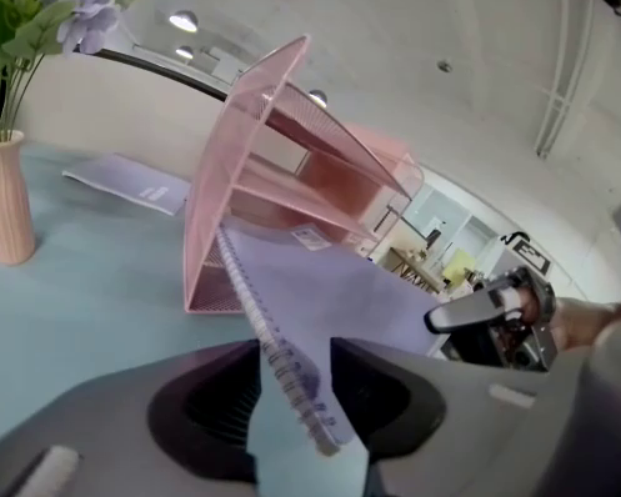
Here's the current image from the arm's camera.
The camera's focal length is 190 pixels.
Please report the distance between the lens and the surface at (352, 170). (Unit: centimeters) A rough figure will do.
35 cm
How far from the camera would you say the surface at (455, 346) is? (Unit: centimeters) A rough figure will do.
15 cm
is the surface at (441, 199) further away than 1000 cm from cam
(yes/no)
no
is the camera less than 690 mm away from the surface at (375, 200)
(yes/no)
yes
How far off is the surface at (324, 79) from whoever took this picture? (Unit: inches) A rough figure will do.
166 in
